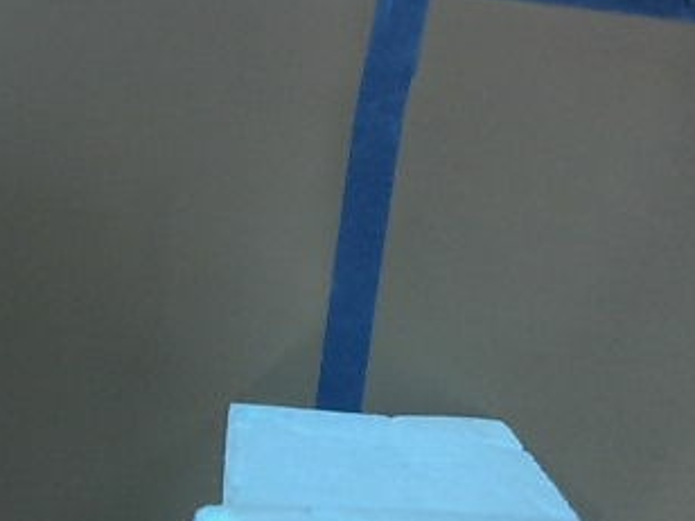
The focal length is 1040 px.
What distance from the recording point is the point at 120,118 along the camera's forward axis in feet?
0.682

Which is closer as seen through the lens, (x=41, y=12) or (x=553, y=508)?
(x=553, y=508)

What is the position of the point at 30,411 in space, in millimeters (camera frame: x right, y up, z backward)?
(-67, -32, -217)

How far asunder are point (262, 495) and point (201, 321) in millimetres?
54

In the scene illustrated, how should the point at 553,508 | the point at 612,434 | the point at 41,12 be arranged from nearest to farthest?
the point at 553,508
the point at 41,12
the point at 612,434

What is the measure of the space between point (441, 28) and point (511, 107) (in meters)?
0.021

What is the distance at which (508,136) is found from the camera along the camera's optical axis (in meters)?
0.216

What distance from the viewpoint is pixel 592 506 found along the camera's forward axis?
23.2 centimetres

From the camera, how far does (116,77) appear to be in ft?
0.678

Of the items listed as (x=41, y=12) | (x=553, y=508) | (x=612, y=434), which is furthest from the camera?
(x=612, y=434)

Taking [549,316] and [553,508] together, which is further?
[549,316]

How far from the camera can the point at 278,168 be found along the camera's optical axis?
0.697ft

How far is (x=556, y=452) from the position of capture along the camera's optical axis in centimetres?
22.9

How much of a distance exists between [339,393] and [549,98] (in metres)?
0.075

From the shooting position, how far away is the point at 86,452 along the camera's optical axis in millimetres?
220

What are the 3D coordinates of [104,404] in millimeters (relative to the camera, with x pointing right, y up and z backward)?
(-51, -31, -218)

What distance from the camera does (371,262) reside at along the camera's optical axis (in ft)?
0.714

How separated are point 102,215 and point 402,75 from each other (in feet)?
0.219

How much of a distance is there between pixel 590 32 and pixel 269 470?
0.353 ft

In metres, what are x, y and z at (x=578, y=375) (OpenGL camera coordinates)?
(0.050, -0.025, -0.226)

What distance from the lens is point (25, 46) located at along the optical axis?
0.669ft

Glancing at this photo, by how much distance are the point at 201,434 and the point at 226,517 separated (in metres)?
0.064
